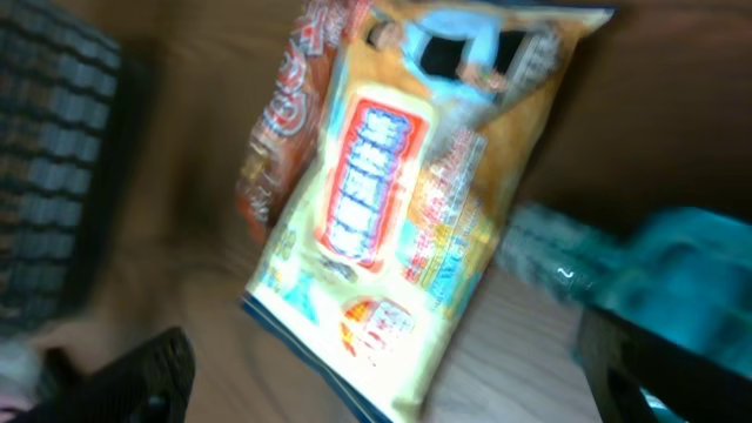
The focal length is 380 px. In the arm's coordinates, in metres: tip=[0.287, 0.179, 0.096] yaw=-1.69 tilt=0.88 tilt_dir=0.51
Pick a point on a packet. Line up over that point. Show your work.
Packet: pixel (384, 239)
Spot straight below the gripper: (504, 330)
Offset right in the picture ≈ -0.043 m
Offset up in the picture ≈ 0.042 m
Picture right, in the arm's axes = (cos(yaw), sin(yaw)) = (cos(-1.69), sin(-1.69)) = (-0.119, -0.993)
Picture up, in the arm's axes = (-sin(yaw), cos(yaw)) = (0.993, -0.119)
Move = offset right × picture right + offset up × picture up = -0.043 × (-0.119, -0.993) + 0.042 × (0.993, -0.119) = (0.047, 0.038) m
Goal = tip + move = (0.287, 0.179) + (0.047, 0.038) = (0.334, 0.217) m
Distance to move = √(0.047² + 0.038²) = 0.060 m
Lined up before moving (within 0.02 m)? 0.060 ≥ 0.02, so no
